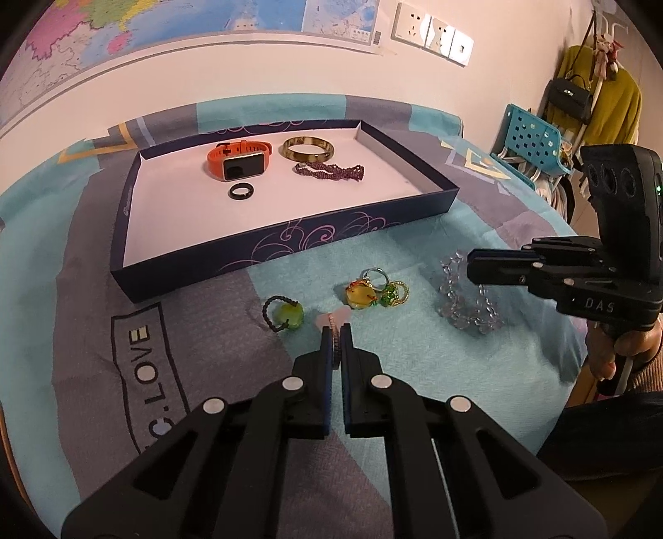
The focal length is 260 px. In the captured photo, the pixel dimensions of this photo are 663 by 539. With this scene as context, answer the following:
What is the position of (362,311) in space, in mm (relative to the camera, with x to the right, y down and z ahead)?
(18, 28, 158)

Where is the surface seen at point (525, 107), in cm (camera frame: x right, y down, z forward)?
(77.3, -64.5, 65.1)

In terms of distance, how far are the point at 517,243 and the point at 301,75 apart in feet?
1.328

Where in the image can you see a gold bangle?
[308, 148]

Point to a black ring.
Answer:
(241, 192)

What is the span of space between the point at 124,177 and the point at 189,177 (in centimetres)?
9.9

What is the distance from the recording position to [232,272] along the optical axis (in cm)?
16.0

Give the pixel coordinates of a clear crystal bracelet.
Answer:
[466,305]

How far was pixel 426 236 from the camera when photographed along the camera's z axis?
0.220 meters

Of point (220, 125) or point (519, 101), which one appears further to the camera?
point (519, 101)

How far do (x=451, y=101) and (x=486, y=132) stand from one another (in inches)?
10.42

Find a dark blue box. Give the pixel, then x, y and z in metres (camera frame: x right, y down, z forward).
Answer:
(265, 253), at (-0.045, -0.009, 0.163)

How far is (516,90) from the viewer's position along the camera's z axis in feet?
1.830

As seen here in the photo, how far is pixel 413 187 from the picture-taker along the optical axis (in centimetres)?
27.5

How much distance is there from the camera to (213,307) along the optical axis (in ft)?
0.463

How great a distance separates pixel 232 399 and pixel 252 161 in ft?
0.666

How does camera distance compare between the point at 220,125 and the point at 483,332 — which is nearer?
the point at 483,332

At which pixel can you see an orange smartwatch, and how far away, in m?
(238, 162), 0.213 m

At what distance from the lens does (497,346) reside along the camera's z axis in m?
0.153

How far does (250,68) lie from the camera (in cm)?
28.3

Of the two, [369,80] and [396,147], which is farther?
[369,80]

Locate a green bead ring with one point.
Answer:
(286, 313)

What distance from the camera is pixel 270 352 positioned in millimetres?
131
